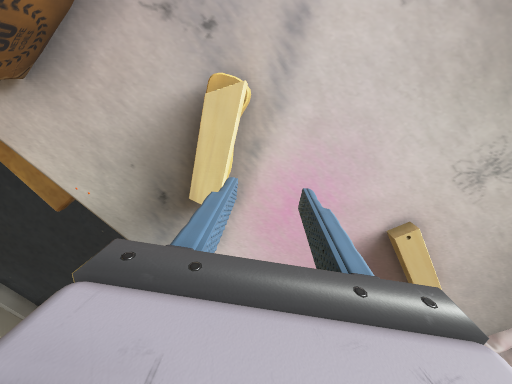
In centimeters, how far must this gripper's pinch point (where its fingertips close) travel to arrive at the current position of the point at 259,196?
8.2

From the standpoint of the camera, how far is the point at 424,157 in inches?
10.08

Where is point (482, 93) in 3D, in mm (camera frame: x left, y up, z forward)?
(-259, 113, 227)

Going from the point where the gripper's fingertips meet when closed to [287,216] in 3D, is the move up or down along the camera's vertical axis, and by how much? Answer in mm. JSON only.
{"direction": "down", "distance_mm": 35}

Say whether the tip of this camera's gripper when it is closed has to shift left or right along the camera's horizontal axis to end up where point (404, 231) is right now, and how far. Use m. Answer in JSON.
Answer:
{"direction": "right", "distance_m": 0.195}

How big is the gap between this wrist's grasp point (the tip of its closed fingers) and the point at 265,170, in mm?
74

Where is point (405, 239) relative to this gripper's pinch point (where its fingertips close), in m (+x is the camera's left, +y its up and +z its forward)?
(-0.195, -0.065, 0.068)

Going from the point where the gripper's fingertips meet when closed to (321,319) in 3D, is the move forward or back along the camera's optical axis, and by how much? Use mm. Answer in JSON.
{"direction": "back", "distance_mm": 150}

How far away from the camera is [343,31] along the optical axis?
0.215m

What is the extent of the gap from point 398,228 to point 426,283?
10.1cm

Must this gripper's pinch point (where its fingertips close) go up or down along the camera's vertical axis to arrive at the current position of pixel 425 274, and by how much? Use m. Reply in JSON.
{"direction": "down", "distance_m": 0.121}

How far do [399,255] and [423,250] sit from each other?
0.098 ft

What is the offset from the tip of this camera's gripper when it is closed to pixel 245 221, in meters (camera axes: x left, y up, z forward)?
(0.029, -0.044, 0.098)

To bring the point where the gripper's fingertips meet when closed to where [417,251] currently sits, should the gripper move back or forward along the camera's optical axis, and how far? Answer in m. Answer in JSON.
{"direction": "forward", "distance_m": 0.074}

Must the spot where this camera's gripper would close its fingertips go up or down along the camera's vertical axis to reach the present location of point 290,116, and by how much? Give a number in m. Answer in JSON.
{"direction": "up", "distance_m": 0.096}

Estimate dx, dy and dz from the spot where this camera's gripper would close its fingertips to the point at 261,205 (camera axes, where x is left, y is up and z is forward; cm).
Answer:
(0.5, -1.8, 8.7)

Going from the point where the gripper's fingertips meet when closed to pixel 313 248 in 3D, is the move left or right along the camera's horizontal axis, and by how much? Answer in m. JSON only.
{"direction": "right", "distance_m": 0.027}

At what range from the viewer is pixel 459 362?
5.1cm

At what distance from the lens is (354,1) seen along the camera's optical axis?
205 mm
